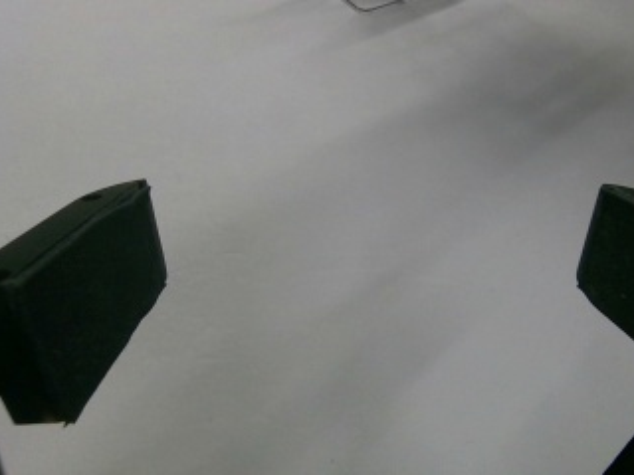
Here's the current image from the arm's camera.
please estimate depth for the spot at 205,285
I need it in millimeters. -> From the viewpoint of this photo, the spot at 205,285 is 189 millimetres away.
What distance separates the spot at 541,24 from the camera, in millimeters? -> In this image, the depth of the spot at 541,24 is roughly 326 millimetres.
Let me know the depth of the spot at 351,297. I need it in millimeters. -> The camera sees the spot at 351,297 at a depth of 188 millimetres.
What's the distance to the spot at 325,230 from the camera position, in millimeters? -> The spot at 325,230 has a depth from the camera of 207 millimetres.
